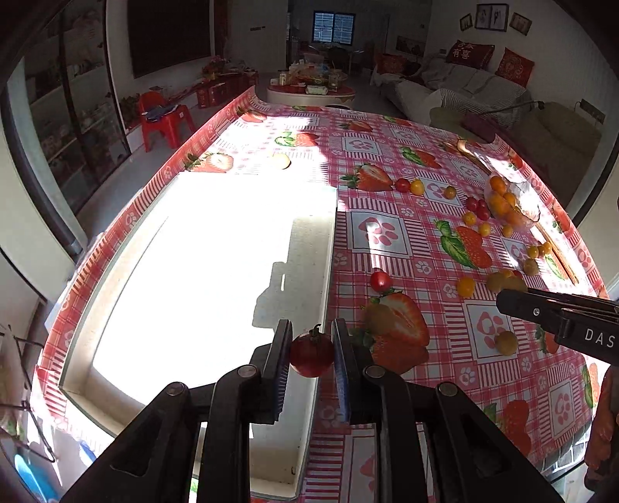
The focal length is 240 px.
What is the depth value of the red cherry tomato at [312, 355]? approx. 0.10 meters
Length of the straight line joining the surface at [469, 117] and the red cherry tomato at [312, 355]? approx. 1.50 meters
Find the depth of the surface at [182, 168]. approx. 0.30 meters
Does the surface at [434, 206] appear closer to the camera than the surface at [125, 291] in this picture? no
